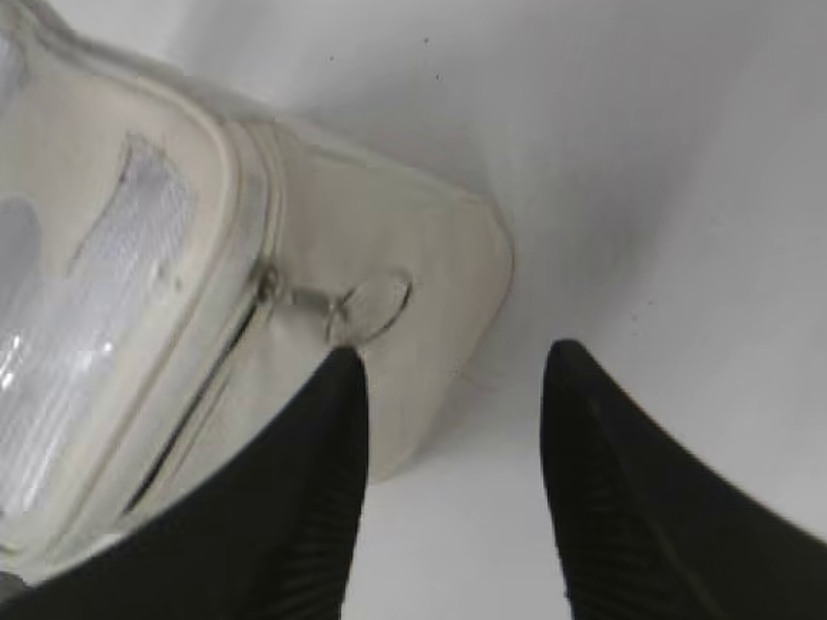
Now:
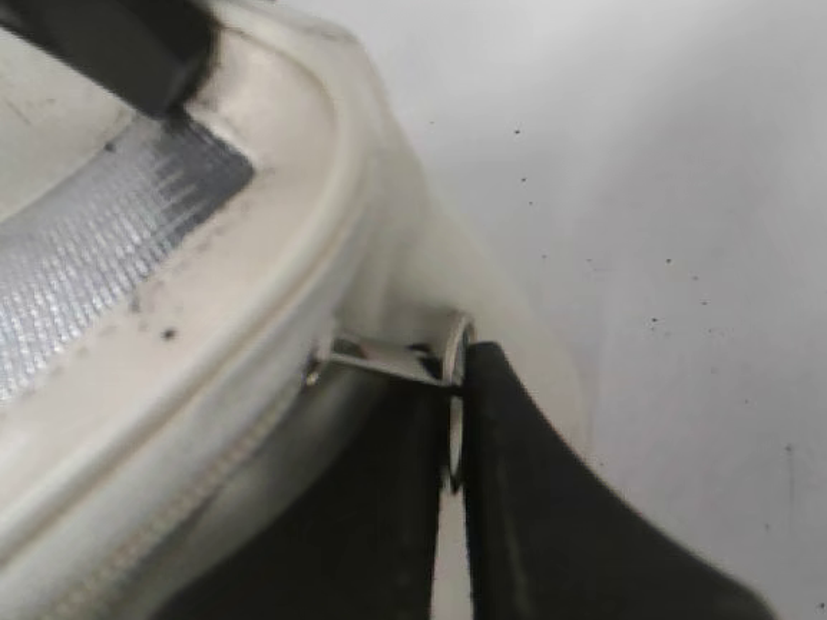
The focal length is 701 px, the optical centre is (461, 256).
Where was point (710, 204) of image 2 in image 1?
[570, 153]
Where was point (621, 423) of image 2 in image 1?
[535, 301]
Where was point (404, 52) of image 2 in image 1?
[362, 73]
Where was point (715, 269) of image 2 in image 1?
[578, 196]
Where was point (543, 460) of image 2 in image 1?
on the gripper
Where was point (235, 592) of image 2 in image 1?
on the gripper
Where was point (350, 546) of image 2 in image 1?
on the gripper
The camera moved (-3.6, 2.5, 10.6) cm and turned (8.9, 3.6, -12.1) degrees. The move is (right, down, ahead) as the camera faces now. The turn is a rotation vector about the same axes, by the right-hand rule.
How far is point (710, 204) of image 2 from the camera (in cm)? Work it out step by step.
Same point in image 1: (570, 153)
Lens distortion: small
Corrected for the turn = (570, 153) rotated by (-8.9, -3.6, 12.1) degrees = (532, 282)
Shift in x = 532 - 710 = -178 px
Pixels from centre = 532 - 461 = 71 px
Depth = (focal length * move right - pixels from centre * move ahead) / shift = (701 * (-3.6) - 71 * 10.6) / (-178) = (-2523.6 - 752.6) / (-178) = -3276.2 / (-178) = 18.4 cm
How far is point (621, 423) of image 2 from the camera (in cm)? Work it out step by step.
Same point in image 1: (535, 301)
Lens distortion: small
Corrected for the turn = (535, 301) rotated by (-8.9, -3.6, 12.1) degrees = (469, 421)
Shift in x = 469 - 621 = -152 px
Pixels from centre = 469 - 461 = 8 px
Depth = (focal length * move right - pixels from centre * move ahead) / shift = (701 * (-3.6) - 8 * 10.6) / (-152) = (-2523.6 - 84.8) / (-152) = -2608.4 / (-152) = 17.2 cm
